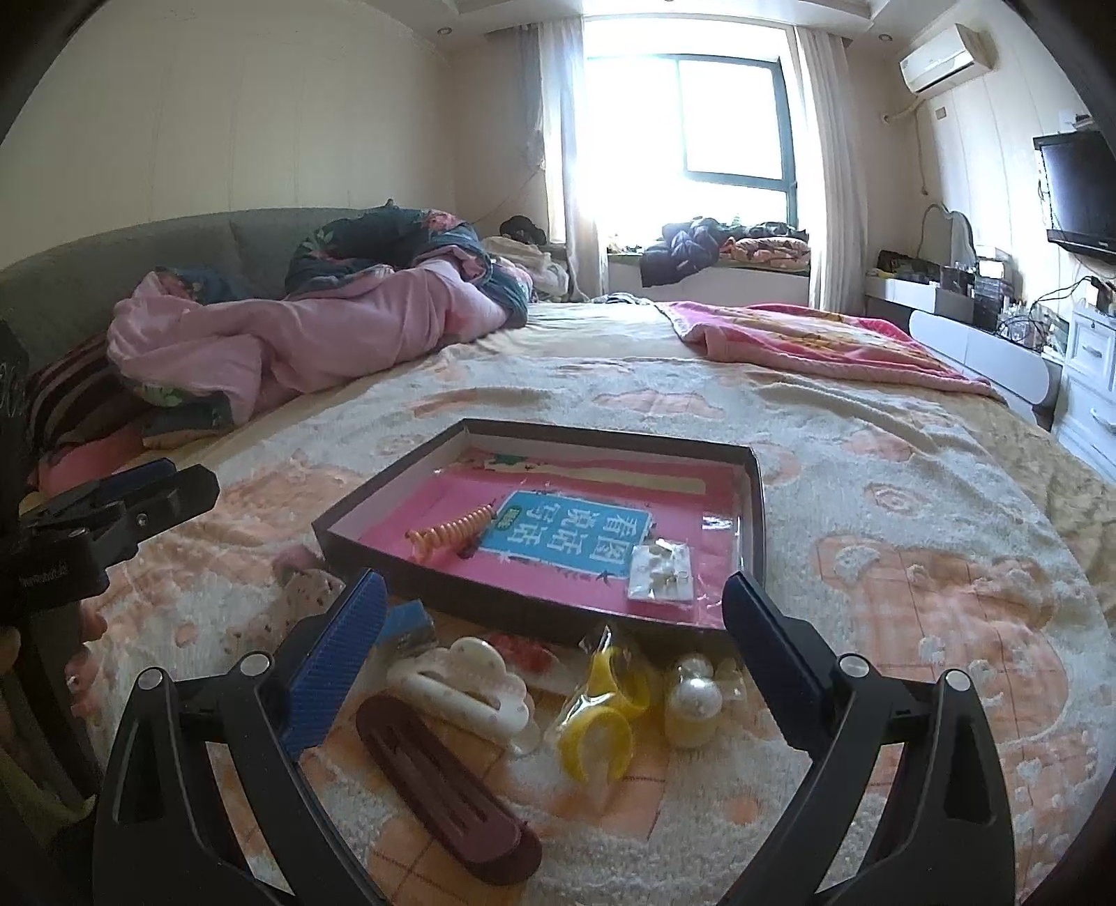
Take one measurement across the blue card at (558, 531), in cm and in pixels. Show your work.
Actual size: about 11.5 cm
Edges: (493, 519), (635, 546)
Size in pixels = sqrt((635 - 493)^2 + (546 - 519)^2) = 145 px
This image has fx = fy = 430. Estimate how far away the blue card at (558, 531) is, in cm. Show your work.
Depth = focal length * actual size / size in pixels = 430 * 11.5 / 145 = 34.1 cm
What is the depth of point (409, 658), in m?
0.186
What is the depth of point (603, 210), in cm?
247.2
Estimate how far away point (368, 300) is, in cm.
83.3
